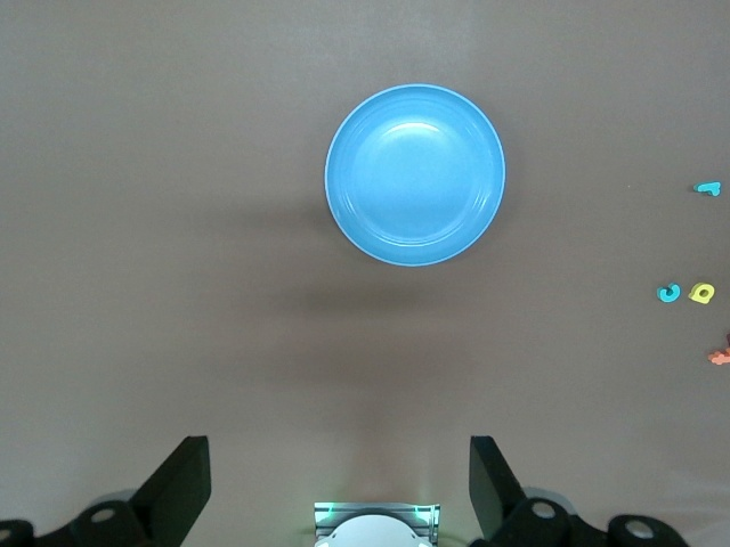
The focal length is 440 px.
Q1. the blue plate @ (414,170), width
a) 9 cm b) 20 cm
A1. b

